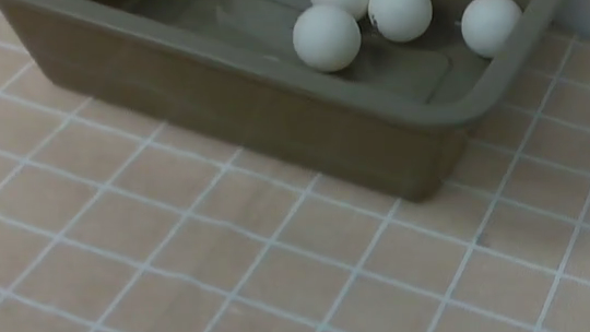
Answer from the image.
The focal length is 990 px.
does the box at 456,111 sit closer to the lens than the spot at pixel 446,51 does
Yes.
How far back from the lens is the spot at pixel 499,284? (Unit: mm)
489 millimeters.
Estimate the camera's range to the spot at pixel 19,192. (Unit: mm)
553 millimeters.
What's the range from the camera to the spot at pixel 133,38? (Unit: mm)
509 millimeters.
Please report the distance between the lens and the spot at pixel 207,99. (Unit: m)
0.541 meters.
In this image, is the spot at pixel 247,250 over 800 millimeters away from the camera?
No.
